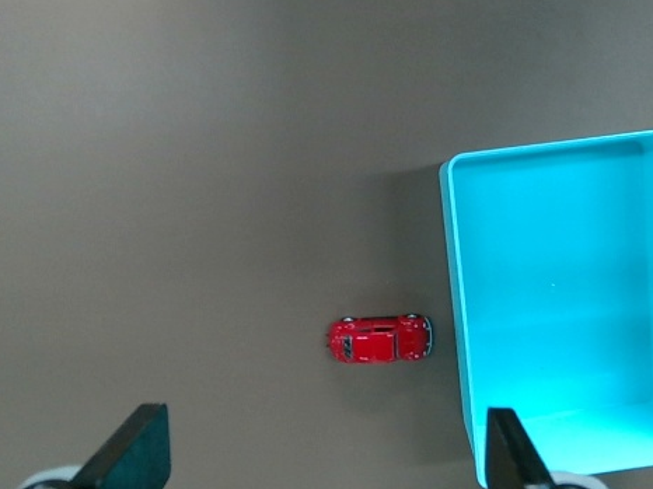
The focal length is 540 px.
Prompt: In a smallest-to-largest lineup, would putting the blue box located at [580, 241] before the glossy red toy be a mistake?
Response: yes

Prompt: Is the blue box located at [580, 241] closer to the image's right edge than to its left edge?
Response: yes

